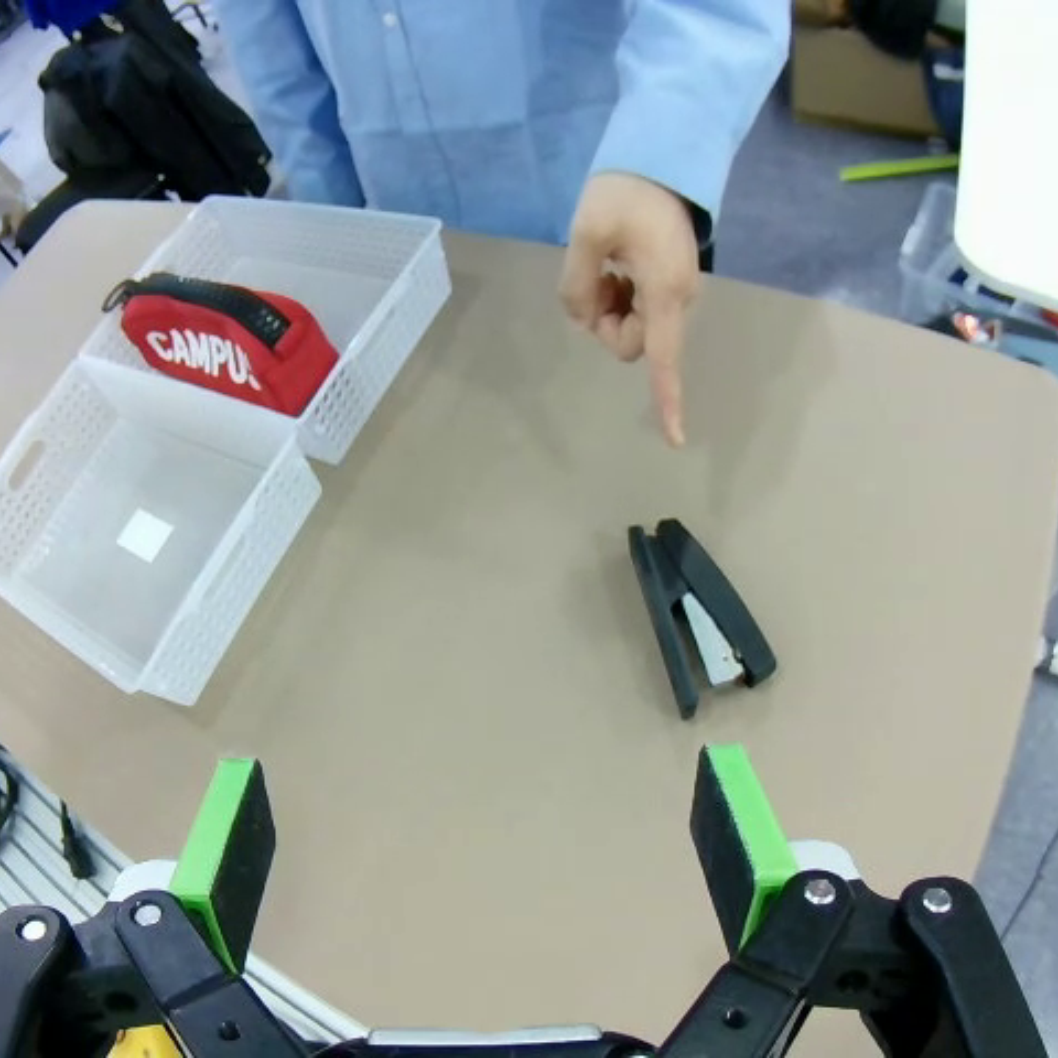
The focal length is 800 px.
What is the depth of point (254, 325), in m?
0.578
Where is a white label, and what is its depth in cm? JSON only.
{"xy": [144, 538], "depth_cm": 63.4}
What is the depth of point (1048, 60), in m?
0.659
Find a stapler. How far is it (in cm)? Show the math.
Pixel: (686, 594)
Edges: (654, 624), (738, 598)
Size in the image = √((738 − 654)² + (624 − 598)²) = 88 px
Physical size ≈ 5.2 cm
Depth = focal length × physical size ÷ size in the image = 800 × 5.2 ÷ 88 = 47.3 cm
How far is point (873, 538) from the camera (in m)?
0.470
